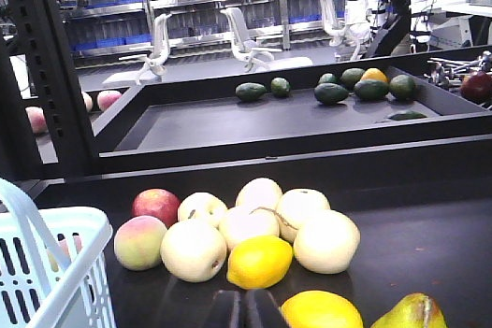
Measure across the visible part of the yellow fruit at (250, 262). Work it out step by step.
Physical span ≈ 7.7 cm
Opposite edges: (228, 262), (290, 262)
Span in the image = 290 − 228 = 62 px
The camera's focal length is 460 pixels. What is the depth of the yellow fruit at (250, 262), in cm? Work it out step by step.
Depth = focal length × physical span / span in the image = 460 × 7.7 / 62 = 57.1 cm
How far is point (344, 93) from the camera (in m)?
1.325
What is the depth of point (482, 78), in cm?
114.7
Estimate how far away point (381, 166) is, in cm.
79.4
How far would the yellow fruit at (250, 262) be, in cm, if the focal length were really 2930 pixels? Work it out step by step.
Depth = focal length × physical span / span in the image = 2930 × 7.7 / 62 = 363.9 cm
